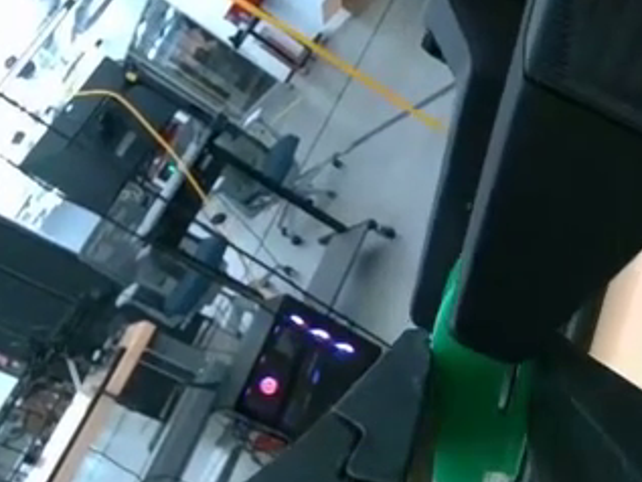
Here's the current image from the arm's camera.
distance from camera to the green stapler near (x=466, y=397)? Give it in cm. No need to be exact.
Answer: ~9 cm.
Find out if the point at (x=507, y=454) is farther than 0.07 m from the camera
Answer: Yes.
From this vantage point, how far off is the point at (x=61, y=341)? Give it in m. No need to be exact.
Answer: ~2.68 m.
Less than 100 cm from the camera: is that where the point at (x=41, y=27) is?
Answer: No.
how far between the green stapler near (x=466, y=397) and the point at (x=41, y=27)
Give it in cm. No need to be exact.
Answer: ~398 cm.
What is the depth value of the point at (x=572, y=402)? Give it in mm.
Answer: ~75 mm.
